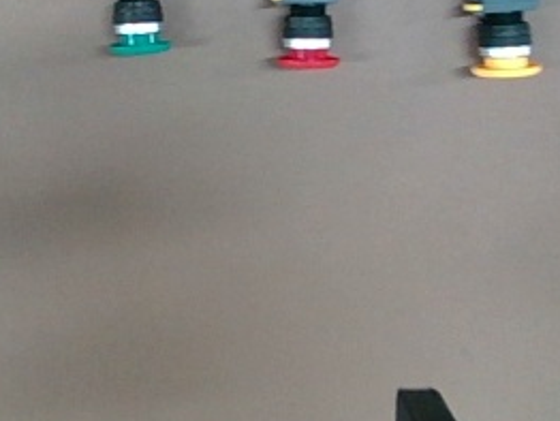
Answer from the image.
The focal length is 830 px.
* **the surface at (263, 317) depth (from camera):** 562 millimeters.
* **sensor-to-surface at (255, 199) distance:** 533 millimeters.
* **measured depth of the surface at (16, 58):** 497 millimeters.
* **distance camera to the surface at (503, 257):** 551 millimeters.
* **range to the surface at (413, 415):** 152 millimeters.
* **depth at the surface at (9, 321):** 558 millimeters.
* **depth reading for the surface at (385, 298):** 559 millimeters.
